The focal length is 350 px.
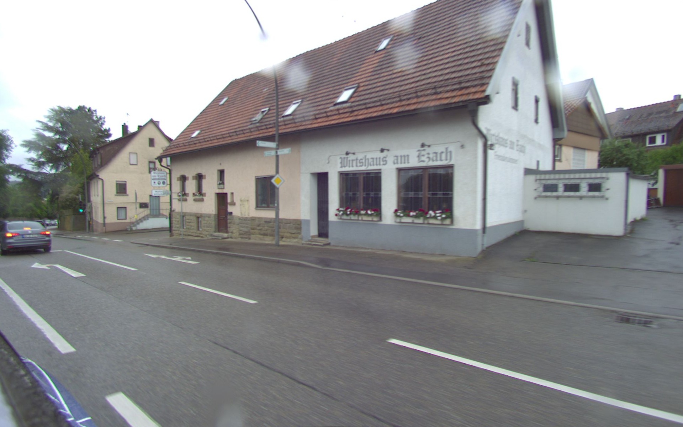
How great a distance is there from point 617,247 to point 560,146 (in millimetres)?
7898

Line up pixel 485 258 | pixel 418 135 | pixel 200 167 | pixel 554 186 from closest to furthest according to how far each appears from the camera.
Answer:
pixel 485 258
pixel 418 135
pixel 554 186
pixel 200 167

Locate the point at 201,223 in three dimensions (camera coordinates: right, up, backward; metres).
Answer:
(-8.01, -0.67, -21.06)

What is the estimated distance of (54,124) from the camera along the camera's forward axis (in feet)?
180

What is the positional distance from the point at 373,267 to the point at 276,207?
19.8ft

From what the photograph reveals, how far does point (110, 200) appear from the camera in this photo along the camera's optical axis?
34131 mm

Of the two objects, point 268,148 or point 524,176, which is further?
point 268,148

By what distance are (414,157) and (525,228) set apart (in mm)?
5862

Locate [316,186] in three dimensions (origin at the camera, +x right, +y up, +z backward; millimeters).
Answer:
(-848, 1043, -14966)

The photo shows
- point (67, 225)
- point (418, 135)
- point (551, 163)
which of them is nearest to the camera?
point (418, 135)

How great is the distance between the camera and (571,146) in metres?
18.6

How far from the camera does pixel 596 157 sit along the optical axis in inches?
800

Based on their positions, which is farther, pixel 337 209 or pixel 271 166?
pixel 271 166

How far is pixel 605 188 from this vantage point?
479 inches

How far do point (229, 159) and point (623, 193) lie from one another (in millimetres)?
16838

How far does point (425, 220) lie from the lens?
11.2m

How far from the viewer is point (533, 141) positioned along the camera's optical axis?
14542mm

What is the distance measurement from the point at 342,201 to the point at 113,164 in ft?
98.7

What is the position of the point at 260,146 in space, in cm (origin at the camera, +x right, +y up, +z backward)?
(-360, 304, -1690)

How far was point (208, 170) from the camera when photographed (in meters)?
20.2

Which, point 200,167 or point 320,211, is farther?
point 200,167

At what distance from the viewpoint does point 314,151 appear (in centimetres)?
1446

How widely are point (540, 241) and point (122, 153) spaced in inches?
1426
